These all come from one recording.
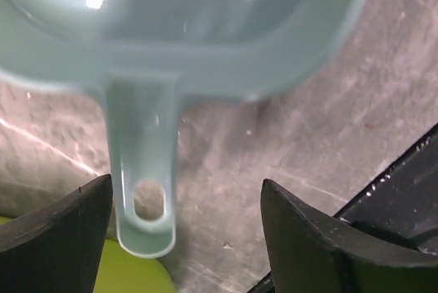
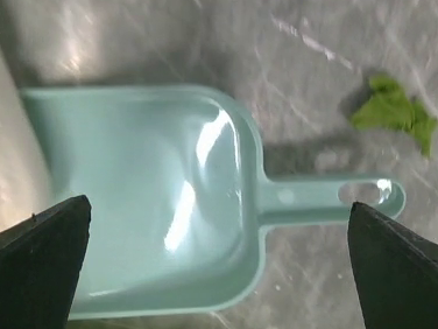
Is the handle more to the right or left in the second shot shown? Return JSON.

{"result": "right"}

